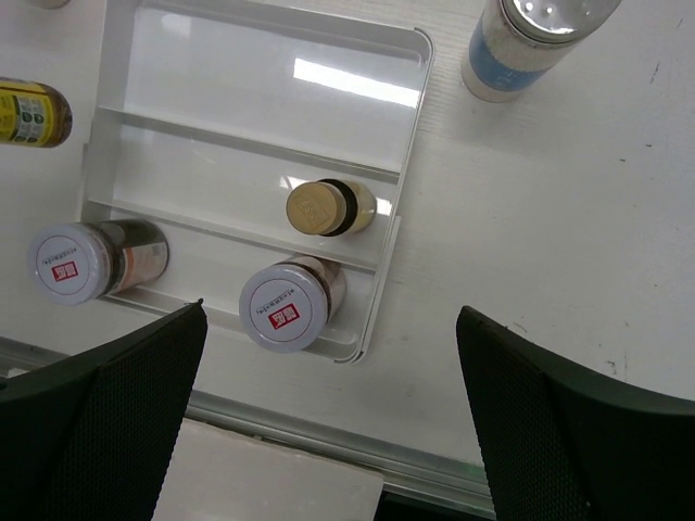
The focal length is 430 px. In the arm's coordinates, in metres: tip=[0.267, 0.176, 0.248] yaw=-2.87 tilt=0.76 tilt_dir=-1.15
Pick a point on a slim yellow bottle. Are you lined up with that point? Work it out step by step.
Slim yellow bottle: at (35, 111)
Where the gripper would land if it went straight down: (377, 250)
Offset right in the image ≈ -0.194 m
Offset up in the image ≈ 0.091 m
Image right, in the arm's axes = (cos(yaw), sin(yaw)) = (cos(-2.87), sin(-2.87)) = (-0.963, -0.268)
Image up, in the arm's axes = (-sin(yaw), cos(yaw)) = (0.268, -0.963)
Move = offset right × image right + offset up × image up = -0.194 × (-0.963, -0.268) + 0.091 × (0.268, -0.963) = (0.211, -0.036) m
Target = tip + move = (0.267, 0.176) + (0.211, -0.036) = (0.478, 0.140) m
Length of the move = √(0.211² + (-0.036)²) = 0.214 m
Lined up (within 0.02 m)? 0.214 ≥ 0.02, so no
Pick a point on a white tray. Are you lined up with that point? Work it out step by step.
White tray: at (232, 102)
Where the gripper would land if it went straight down: (377, 250)
Offset right in the image ≈ -0.129 m
Offset up in the image ≈ 0.127 m
Image right, in the arm's axes = (cos(yaw), sin(yaw)) = (cos(-2.87), sin(-2.87)) = (-0.963, -0.268)
Image up, in the arm's axes = (-sin(yaw), cos(yaw)) = (0.268, -0.963)
Move = offset right × image right + offset up × image up = -0.129 × (-0.963, -0.268) + 0.127 × (0.268, -0.963) = (0.158, -0.088) m
Target = tip + move = (0.267, 0.176) + (0.158, -0.088) = (0.425, 0.088) m
Length of the move = √(0.158² + (-0.088)²) = 0.181 m
Lined up (within 0.02 m)? 0.181 ≥ 0.02, so no
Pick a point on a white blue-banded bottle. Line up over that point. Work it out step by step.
White blue-banded bottle: at (522, 37)
Where the gripper would land if it went straight down: (377, 250)
Offset right in the image ≈ 0.083 m
Offset up in the image ≈ 0.125 m
Image right, in the arm's axes = (cos(yaw), sin(yaw)) = (cos(-2.87), sin(-2.87)) = (-0.963, -0.268)
Image up, in the arm's axes = (-sin(yaw), cos(yaw)) = (0.268, -0.963)
Move = offset right × image right + offset up × image up = 0.083 × (-0.963, -0.268) + 0.125 × (0.268, -0.963) = (-0.046, -0.143) m
Target = tip + move = (0.267, 0.176) + (-0.046, -0.143) = (0.221, 0.033) m
Length of the move = √((-0.046)² + (-0.143)²) = 0.150 m
Lined up already (within 0.02 m)? 0.150 ≥ 0.02, so no
